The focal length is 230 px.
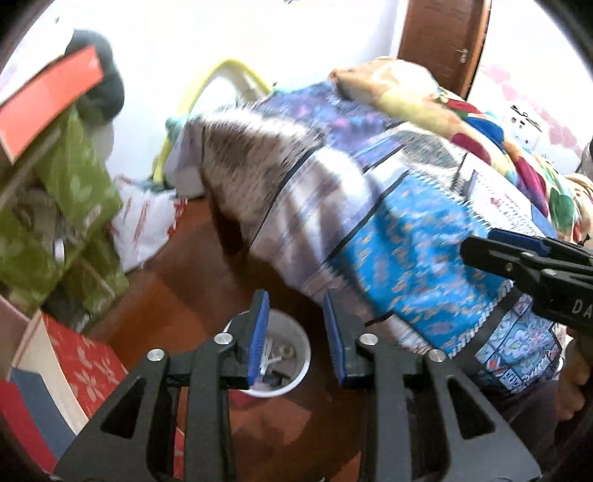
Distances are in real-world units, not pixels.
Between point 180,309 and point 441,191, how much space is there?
2.423 ft

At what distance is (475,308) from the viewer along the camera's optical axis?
0.815ft

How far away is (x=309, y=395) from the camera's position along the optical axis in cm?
50.7

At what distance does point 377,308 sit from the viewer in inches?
11.22

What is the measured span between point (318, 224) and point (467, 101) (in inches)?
90.11

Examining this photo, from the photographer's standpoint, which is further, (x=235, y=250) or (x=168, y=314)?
(x=235, y=250)

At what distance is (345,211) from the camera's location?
283 mm

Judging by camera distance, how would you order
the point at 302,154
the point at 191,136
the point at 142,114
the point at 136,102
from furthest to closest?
the point at 142,114
the point at 136,102
the point at 191,136
the point at 302,154

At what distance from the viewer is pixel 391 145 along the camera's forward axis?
14.90 inches

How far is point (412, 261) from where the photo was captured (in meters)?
0.268

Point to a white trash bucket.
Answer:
[297, 345]

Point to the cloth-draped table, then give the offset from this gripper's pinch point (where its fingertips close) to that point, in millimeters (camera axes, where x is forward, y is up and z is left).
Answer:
(371, 223), offset (160, 57, -99)

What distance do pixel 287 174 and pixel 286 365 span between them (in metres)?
0.473

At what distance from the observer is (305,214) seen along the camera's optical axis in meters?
0.299

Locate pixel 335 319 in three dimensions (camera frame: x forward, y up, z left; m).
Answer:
(0.092, -0.034, -0.016)

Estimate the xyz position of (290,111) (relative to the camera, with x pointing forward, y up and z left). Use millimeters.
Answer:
(343, 217, 11)

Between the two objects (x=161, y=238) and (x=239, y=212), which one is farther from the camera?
(x=161, y=238)

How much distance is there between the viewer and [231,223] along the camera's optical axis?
2.057 ft

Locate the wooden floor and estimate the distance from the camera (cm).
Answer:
[193, 274], 69.9 cm

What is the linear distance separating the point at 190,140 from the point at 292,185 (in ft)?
0.848
